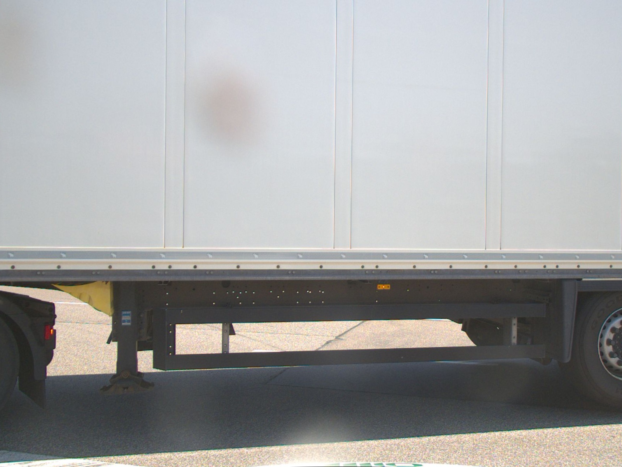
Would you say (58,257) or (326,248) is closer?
(58,257)

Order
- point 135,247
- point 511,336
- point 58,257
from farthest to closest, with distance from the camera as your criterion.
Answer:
1. point 511,336
2. point 135,247
3. point 58,257

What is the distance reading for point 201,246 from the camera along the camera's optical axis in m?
4.80

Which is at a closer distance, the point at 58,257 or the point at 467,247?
the point at 58,257

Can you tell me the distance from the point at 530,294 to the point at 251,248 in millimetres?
2384

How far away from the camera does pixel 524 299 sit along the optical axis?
17.6 ft

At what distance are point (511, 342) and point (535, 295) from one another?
1.96 m

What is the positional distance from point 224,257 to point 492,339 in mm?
3968

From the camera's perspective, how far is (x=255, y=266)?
4.86 m

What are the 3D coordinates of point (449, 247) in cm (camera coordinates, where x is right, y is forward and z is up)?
(113, 510, -11)

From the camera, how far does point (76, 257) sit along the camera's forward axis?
4349mm

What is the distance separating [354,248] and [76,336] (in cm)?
215

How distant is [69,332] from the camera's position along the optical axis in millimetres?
4806

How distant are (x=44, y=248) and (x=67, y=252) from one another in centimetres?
39

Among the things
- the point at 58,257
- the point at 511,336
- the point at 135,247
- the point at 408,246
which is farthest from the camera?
the point at 511,336

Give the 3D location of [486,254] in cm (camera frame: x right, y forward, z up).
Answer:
(136, 483, -16)

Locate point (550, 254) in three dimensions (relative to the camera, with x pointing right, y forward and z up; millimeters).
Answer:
(1903, 4901, -157)

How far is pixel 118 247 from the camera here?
4.69 m

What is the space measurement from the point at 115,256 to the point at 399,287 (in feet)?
6.80

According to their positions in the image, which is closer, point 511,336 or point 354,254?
point 354,254

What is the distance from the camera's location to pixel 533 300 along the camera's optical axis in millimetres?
5334

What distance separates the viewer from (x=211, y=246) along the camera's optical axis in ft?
15.8

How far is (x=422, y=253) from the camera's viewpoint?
15.5ft
